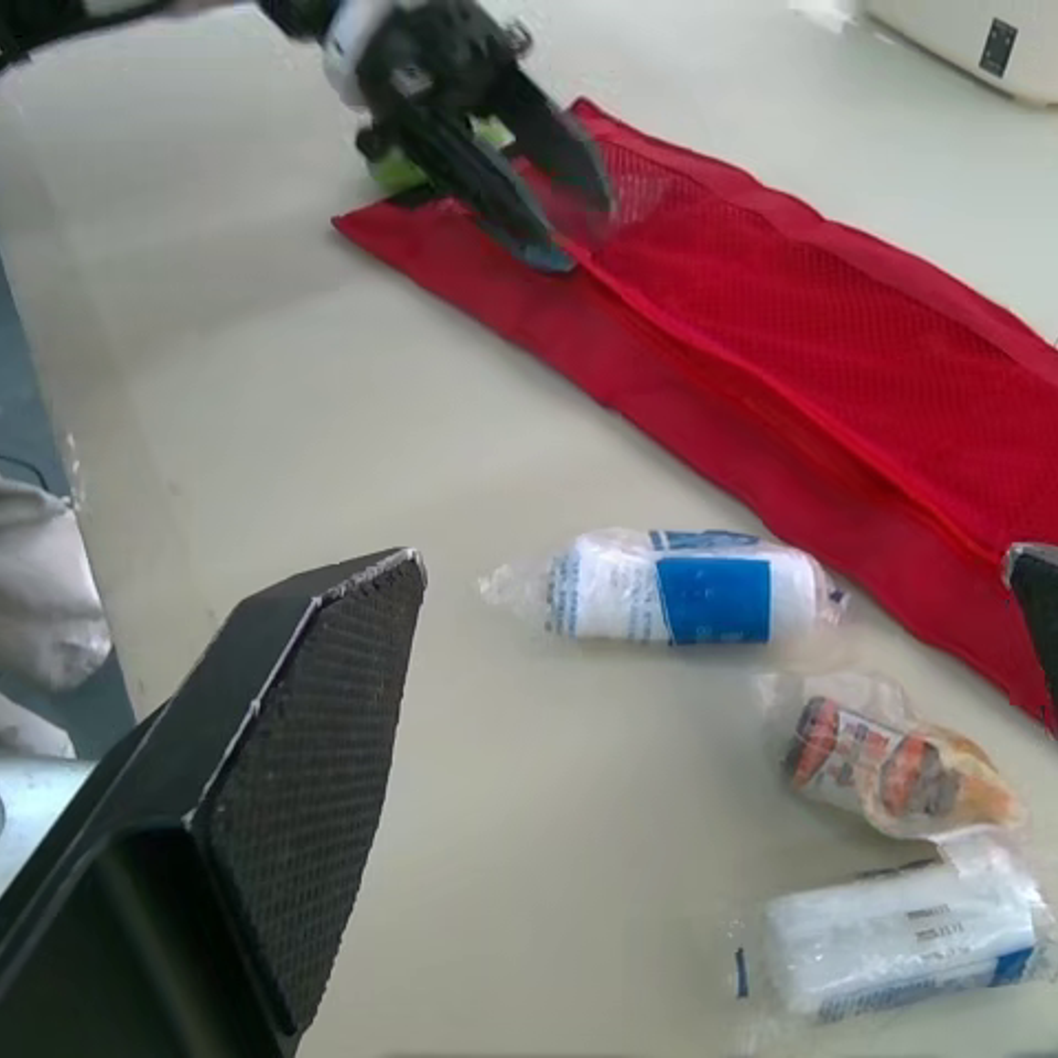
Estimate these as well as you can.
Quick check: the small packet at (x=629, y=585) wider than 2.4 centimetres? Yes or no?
yes

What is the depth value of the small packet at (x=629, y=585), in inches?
Roughly 11.4 inches from the viewpoint.

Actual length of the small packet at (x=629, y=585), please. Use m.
Estimated 0.130 metres.

